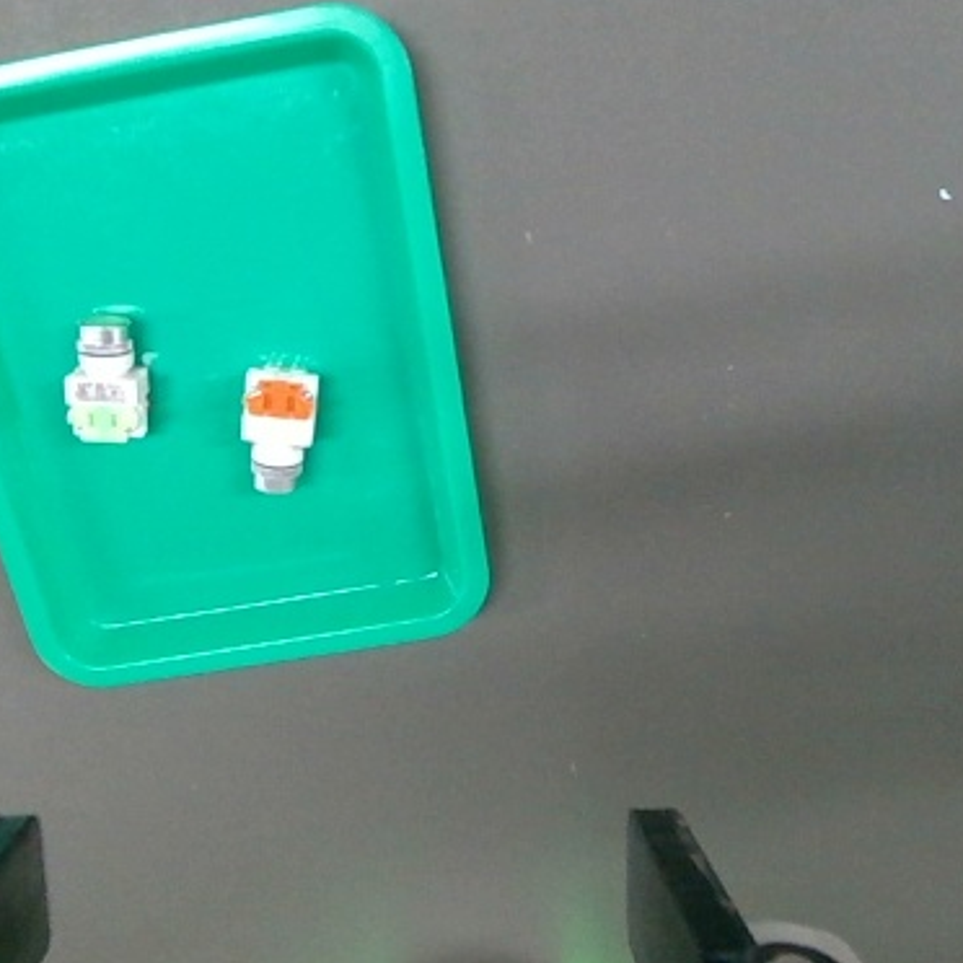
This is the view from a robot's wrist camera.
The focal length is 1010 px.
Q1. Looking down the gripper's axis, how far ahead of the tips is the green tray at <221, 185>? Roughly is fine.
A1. 0.36 metres along the approach axis.

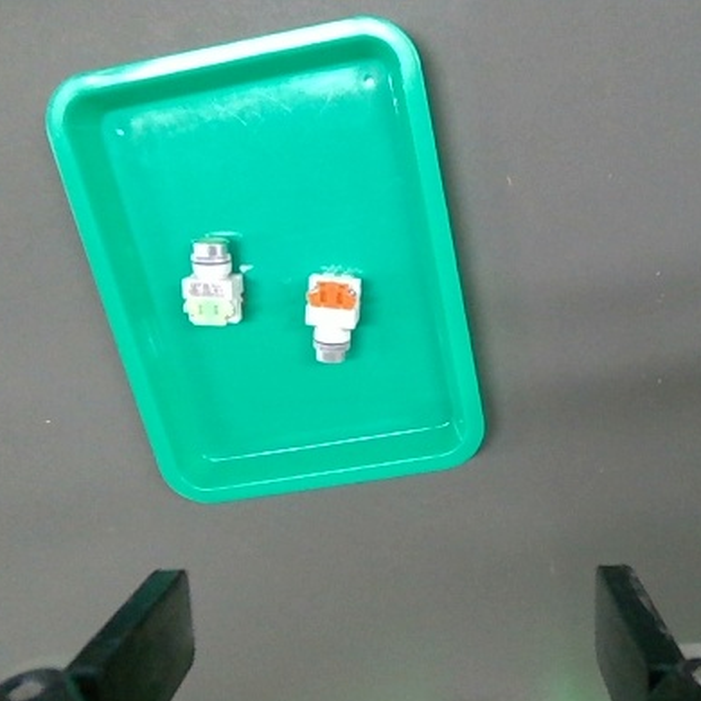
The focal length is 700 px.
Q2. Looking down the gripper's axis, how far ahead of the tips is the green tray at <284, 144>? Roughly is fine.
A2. 0.36 metres along the approach axis.

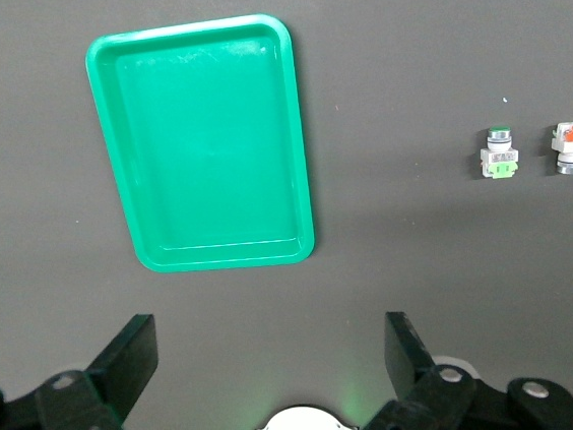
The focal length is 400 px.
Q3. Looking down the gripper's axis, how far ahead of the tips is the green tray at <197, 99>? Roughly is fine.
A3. 0.38 metres along the approach axis.

